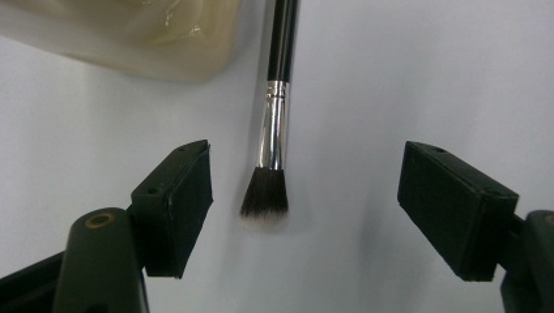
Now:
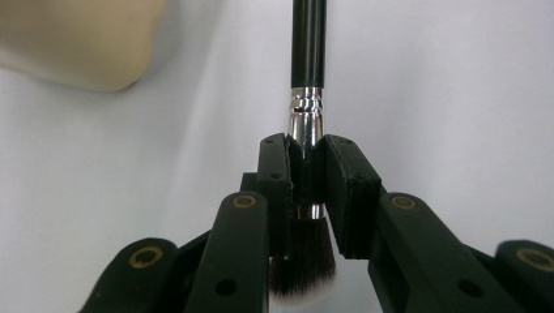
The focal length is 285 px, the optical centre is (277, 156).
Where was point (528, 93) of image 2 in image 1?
out of view
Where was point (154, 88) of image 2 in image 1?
[234, 74]
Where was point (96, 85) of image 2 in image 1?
[187, 77]
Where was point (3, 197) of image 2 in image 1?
[107, 183]
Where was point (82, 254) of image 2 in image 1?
hidden
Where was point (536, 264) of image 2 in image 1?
on the gripper
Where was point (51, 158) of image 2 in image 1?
[144, 146]
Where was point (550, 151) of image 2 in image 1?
out of view
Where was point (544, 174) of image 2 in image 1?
out of view
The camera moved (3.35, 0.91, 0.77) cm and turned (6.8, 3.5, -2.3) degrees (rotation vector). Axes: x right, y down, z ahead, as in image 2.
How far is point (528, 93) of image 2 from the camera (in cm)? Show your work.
Same point in image 1: out of view, so can't triangulate
Depth by eye ≈ 16.6 cm
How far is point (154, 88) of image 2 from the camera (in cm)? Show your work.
Same point in image 1: (234, 74)
Lens distortion: small
With the camera's turn undone = (234, 74) rotated by (-6.8, -3.5, 2.3) degrees = (220, 107)
Shift in x = 220 − 154 = 66 px
Pixels from centre = 220 − 277 = -57 px
Depth = (focal length × move right − pixels from centre × move ahead) / shift = (285 × 3.35 − (-57) × 0.77) / 66 = (954.75 − (-43.89)) / 66 = 998.64 / 66 = 15.1 cm
